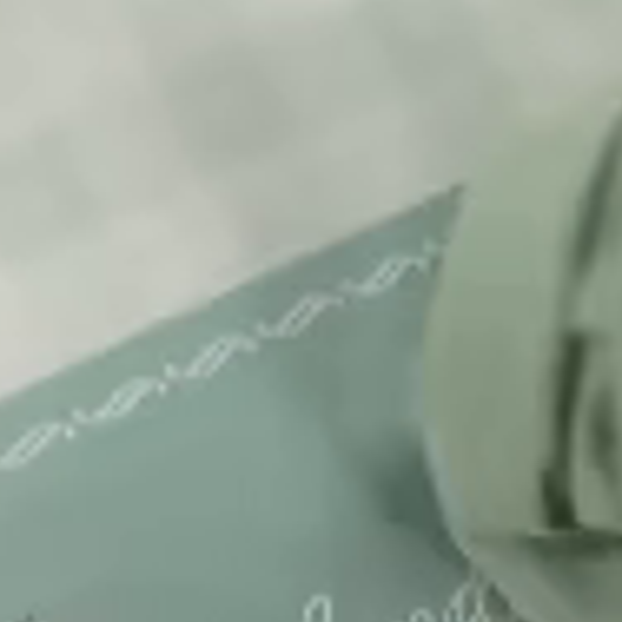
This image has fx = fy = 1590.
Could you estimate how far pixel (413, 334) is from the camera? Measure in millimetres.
567 millimetres
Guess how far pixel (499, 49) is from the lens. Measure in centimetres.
59.3 centimetres
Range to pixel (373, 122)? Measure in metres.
0.579 metres
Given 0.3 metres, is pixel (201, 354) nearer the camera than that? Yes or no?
No
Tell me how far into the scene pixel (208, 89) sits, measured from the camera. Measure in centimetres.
57.0 centimetres
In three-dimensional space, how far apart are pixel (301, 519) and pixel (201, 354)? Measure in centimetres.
6.7 centimetres
